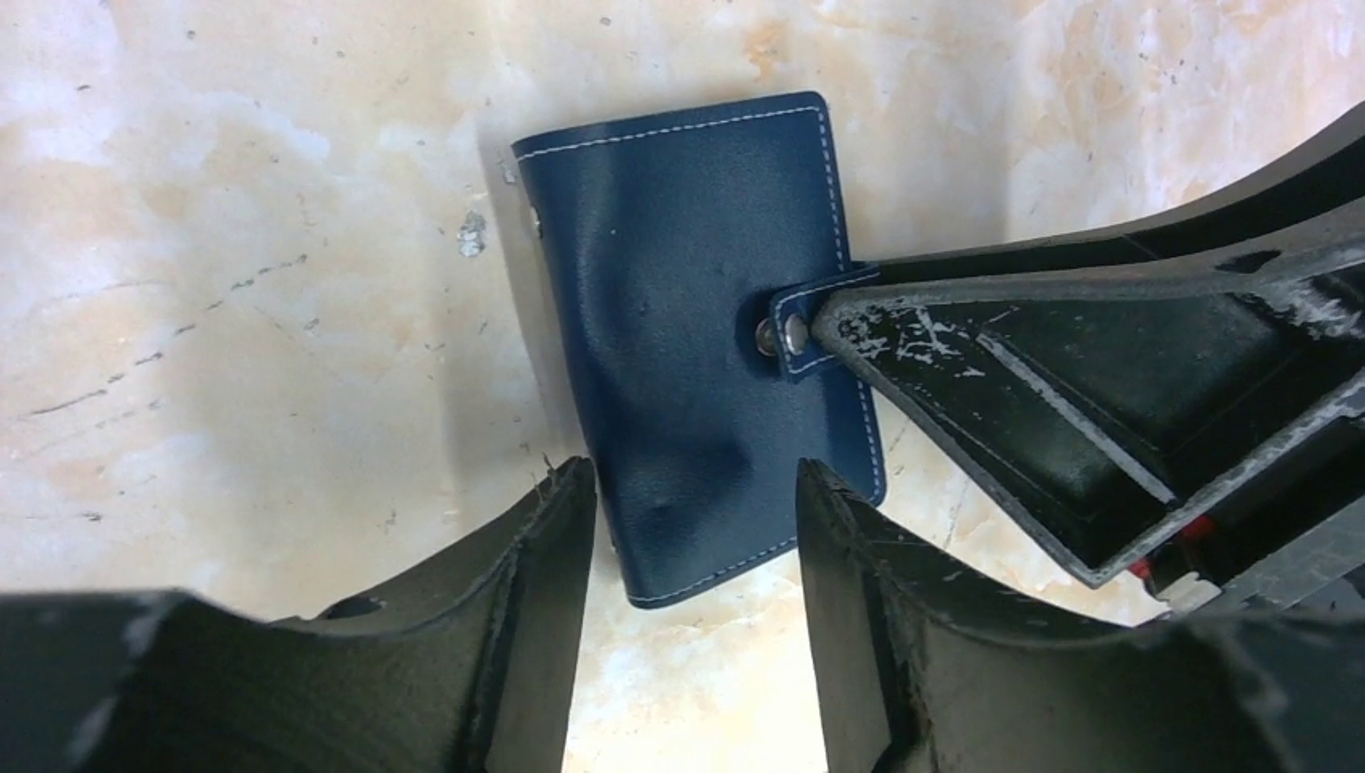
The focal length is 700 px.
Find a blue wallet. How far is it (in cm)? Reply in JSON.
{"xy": [684, 200], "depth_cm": 14.9}
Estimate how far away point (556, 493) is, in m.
0.12
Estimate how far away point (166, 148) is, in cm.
11.7
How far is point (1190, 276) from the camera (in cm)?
12.2
